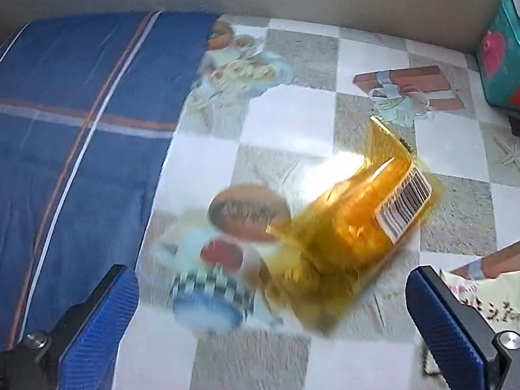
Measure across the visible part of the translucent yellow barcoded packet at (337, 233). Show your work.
True size ~ 12.2 cm
Edges: (274, 305), (410, 152)
Apparent size = sqrt((410 - 274)**2 + (305 - 152)**2) = 205 px
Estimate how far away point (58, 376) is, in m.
0.055
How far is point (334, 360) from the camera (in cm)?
17.6
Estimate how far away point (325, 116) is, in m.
0.257
